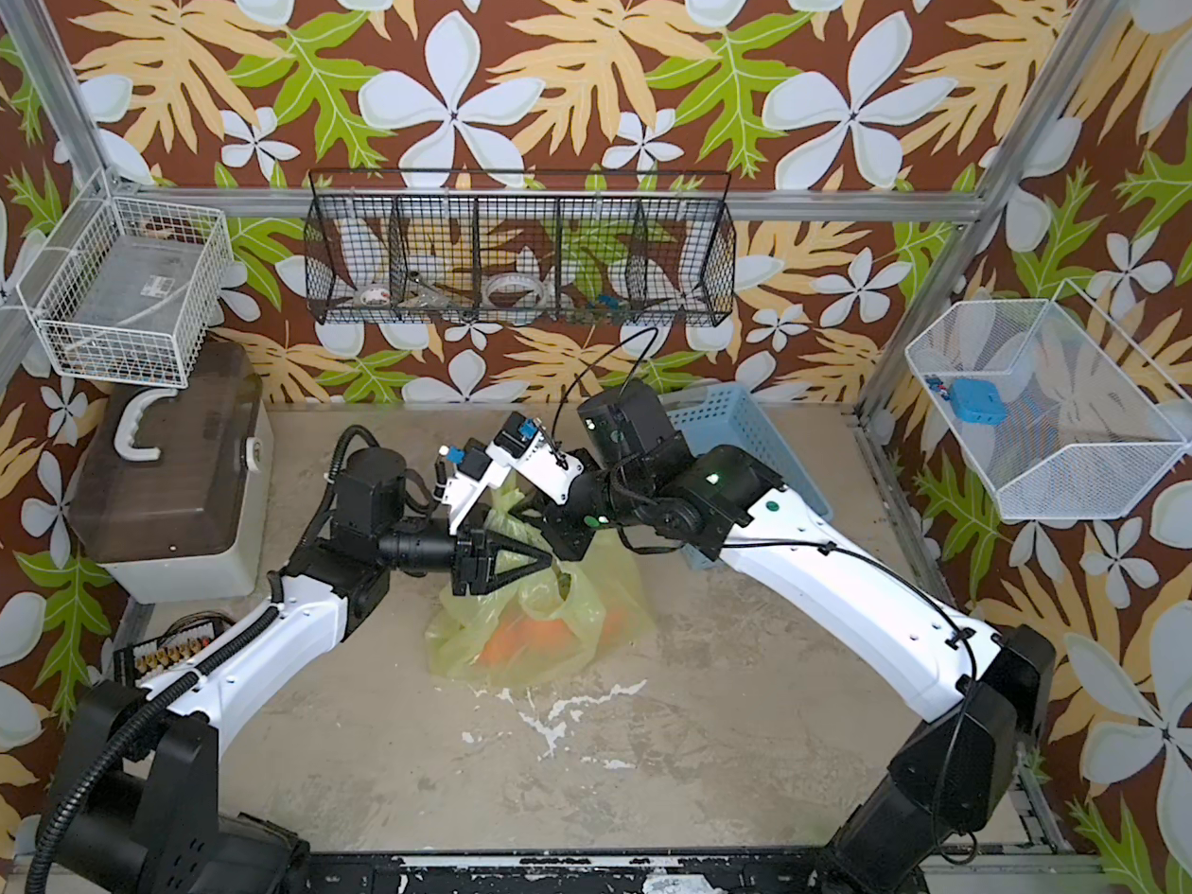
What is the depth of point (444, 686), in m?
0.917
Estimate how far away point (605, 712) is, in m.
0.893
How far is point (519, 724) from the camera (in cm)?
88.4
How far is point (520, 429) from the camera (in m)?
0.642
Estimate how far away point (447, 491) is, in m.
0.692
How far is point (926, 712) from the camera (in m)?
0.458
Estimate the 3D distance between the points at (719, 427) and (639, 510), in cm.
68.0
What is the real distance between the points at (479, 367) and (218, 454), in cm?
46.7
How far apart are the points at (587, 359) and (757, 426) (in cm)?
30.2
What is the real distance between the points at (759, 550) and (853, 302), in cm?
77.2
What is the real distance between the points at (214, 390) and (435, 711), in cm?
53.2
